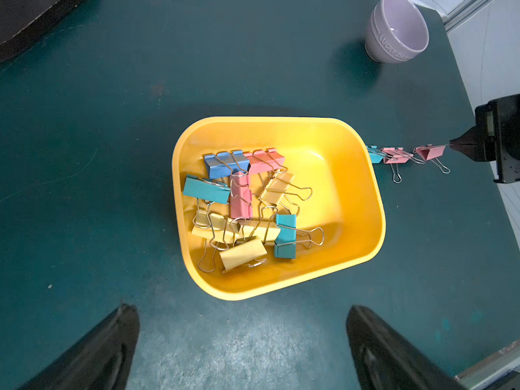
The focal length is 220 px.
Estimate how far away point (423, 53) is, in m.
0.494
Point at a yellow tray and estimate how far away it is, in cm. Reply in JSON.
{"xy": [322, 148], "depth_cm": 31.7}
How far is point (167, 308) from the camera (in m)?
0.229
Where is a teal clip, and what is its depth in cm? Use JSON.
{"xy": [201, 188], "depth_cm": 24.1}
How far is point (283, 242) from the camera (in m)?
0.273
